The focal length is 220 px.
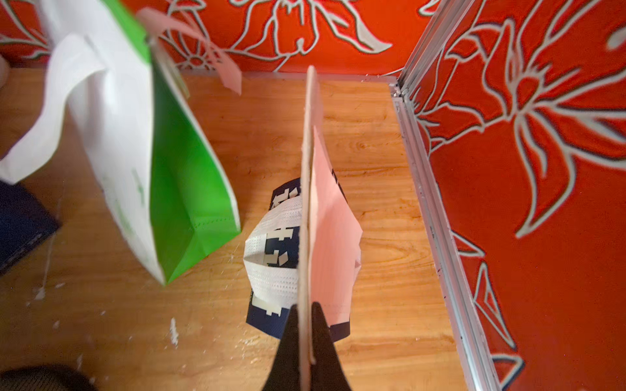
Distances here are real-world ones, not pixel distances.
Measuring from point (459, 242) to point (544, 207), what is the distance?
145mm

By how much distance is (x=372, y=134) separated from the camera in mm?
418

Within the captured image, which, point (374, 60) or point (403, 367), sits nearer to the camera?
point (403, 367)

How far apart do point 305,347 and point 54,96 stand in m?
0.190

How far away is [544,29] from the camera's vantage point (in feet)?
0.876

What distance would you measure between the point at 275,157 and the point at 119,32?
0.287 m

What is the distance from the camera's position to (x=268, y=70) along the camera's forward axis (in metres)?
0.471

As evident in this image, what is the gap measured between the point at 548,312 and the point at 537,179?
0.155 meters

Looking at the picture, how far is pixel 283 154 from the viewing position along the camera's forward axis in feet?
1.253

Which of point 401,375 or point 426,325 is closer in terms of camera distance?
point 401,375

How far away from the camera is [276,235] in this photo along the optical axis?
0.598 ft

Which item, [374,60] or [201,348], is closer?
[201,348]

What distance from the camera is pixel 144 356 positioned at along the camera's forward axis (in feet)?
0.856

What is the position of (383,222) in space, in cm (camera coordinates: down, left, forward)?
(4.8, -12.6, 35.6)

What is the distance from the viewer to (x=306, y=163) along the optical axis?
0.100m

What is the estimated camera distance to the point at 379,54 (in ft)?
1.511

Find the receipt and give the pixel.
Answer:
(330, 220)

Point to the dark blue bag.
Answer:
(259, 322)

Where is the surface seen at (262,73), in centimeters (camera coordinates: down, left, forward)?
(-23.2, 9.2, 46.6)
